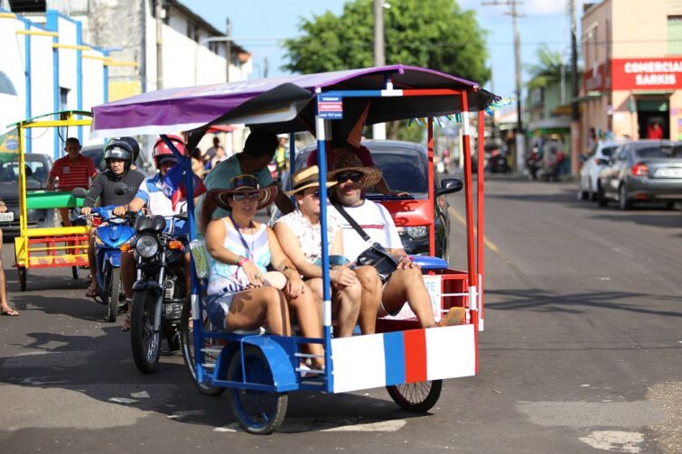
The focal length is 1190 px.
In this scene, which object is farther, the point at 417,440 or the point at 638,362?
the point at 638,362

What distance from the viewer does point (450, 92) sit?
7641mm

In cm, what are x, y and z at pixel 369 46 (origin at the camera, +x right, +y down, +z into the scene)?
(157, -1012, 6650)

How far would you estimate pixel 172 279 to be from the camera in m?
9.73

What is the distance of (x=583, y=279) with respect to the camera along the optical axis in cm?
1523

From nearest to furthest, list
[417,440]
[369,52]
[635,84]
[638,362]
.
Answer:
[417,440] → [638,362] → [635,84] → [369,52]

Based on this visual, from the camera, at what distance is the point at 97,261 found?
12.3 m

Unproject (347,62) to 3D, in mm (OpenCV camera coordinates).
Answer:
(356, -9248, 66812)

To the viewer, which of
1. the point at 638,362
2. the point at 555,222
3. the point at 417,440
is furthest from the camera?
the point at 555,222

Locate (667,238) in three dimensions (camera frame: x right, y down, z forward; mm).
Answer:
(5739, 206, 20844)

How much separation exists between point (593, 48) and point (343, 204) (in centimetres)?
5355

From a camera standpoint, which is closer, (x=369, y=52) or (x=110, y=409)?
(x=110, y=409)

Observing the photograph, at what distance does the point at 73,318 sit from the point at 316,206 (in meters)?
5.43

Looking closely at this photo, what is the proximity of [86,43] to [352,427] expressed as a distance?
4007cm

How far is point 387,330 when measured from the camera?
8070mm

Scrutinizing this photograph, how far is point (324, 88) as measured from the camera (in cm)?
685

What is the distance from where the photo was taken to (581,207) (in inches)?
1211

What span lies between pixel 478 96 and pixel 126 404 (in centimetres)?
314

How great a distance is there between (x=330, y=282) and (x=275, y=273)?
0.40 m

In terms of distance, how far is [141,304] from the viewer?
30.1 ft

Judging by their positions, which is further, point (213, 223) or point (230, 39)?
point (230, 39)

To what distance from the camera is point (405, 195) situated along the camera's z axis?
10.9 m

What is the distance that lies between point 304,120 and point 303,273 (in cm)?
199
